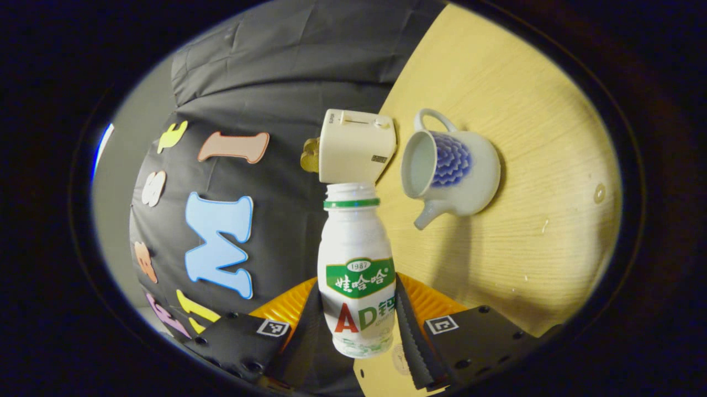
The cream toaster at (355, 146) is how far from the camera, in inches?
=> 13.8 inches
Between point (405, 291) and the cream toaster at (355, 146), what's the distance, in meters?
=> 0.316 meters
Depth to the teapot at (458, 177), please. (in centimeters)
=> 10.3 centimeters
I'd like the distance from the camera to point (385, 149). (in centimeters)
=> 35.4 centimeters
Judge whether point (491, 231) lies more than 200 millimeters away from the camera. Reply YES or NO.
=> NO
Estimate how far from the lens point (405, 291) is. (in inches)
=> 4.2 inches
